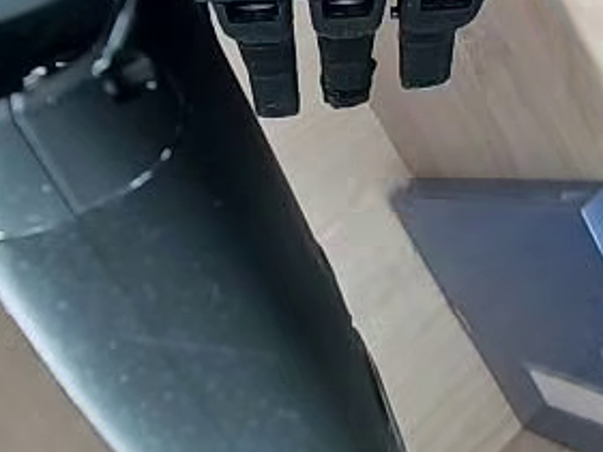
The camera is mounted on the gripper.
Query: Which object, the surface at <138, 80> or the surface at <398, 202>, has more distance to the camera?
Result: the surface at <398, 202>
Query: Which is nearer to the camera, would you say: the surface at <522, 108> or the surface at <443, 333>?
Result: the surface at <522, 108>
Query: What distance is the surface at <273, 393> from the camera at?
Result: 2.8 inches
